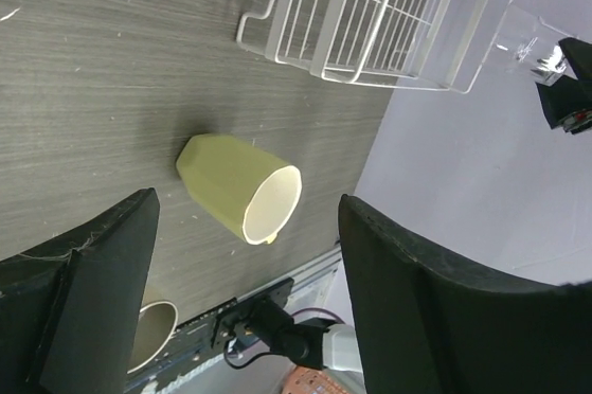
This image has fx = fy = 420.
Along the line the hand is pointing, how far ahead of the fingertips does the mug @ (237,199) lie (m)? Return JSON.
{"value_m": 0.117}
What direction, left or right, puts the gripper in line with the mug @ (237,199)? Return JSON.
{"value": "left"}
